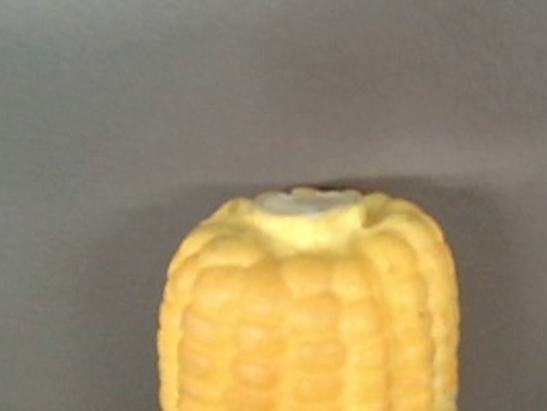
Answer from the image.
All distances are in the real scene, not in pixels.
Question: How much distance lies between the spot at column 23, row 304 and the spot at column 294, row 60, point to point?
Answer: about 8 centimeters

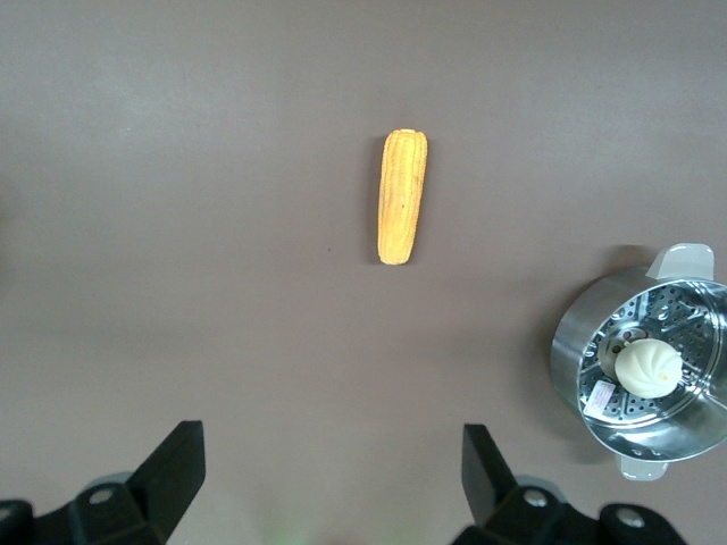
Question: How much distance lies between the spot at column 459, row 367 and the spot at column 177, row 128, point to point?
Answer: about 47 centimeters

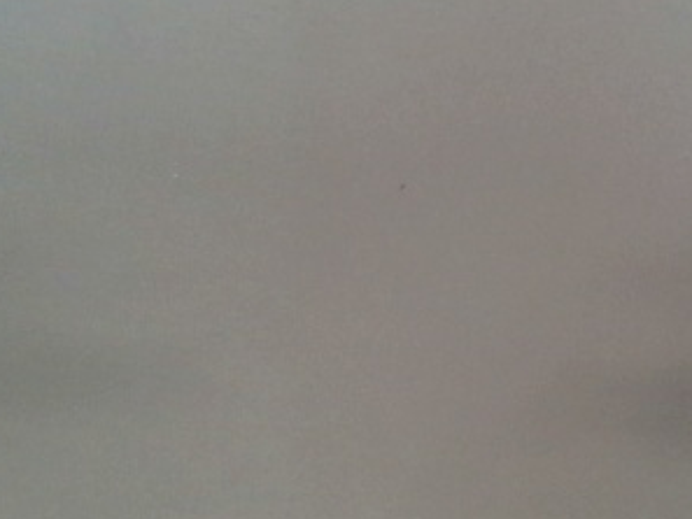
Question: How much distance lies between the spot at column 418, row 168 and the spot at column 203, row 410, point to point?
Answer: about 21 centimeters

